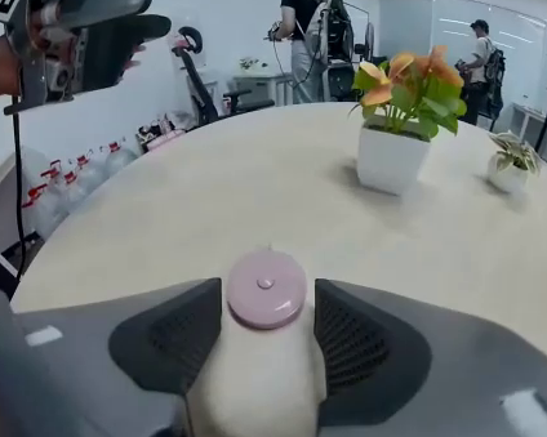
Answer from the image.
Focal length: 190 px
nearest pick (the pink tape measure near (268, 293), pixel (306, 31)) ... The pink tape measure near (268, 293)
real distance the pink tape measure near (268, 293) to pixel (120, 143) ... 1.606 metres
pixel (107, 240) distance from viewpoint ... 0.162 metres
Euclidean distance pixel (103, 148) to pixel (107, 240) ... 1.464 metres
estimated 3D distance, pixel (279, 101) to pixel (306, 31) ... 0.711 metres
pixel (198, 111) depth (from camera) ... 1.131 metres
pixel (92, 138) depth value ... 0.970 metres
